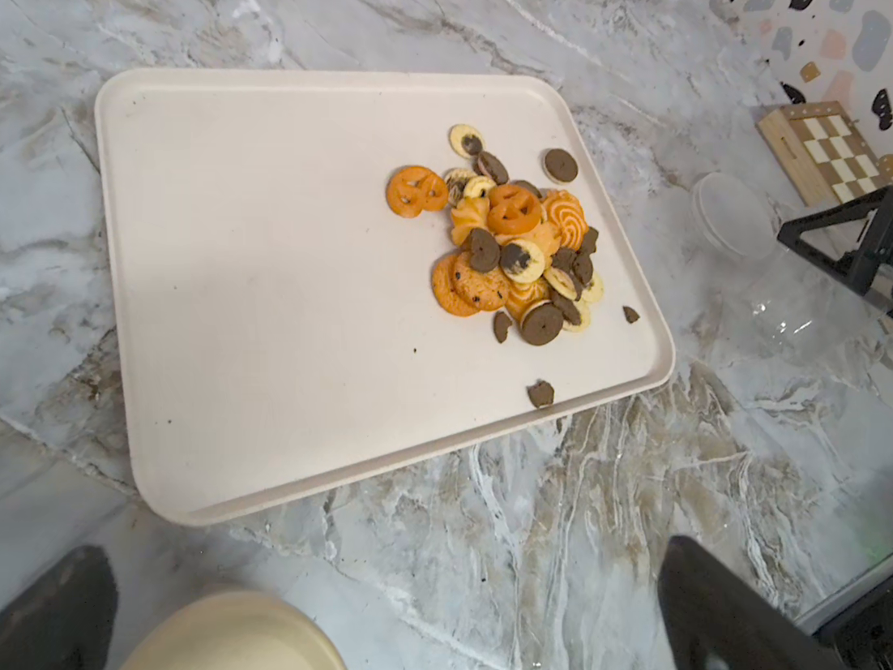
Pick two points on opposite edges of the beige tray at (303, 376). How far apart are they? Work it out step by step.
Actual size ≈ 27.1 cm
Opposite edges: (367, 73), (408, 463)
Size in the image = √((408 − 367)² + (463 − 73)²) = 392 px
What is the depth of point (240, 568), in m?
0.27
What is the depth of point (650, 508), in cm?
36.6
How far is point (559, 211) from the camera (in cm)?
40.6
